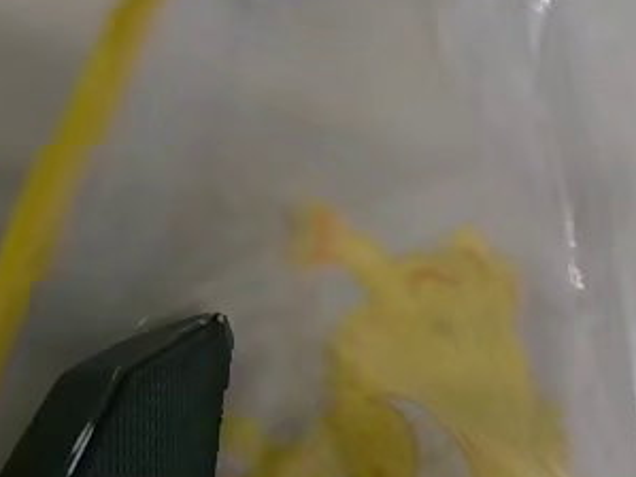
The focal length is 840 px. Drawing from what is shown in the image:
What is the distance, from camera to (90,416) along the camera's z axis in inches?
2.93

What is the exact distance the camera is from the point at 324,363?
114mm

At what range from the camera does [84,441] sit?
7.2 cm

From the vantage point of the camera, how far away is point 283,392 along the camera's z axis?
0.11 metres

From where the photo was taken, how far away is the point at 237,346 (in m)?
0.11

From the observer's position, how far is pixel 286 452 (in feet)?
0.35

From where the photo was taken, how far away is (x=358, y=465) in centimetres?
11.2

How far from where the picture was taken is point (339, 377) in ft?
0.38
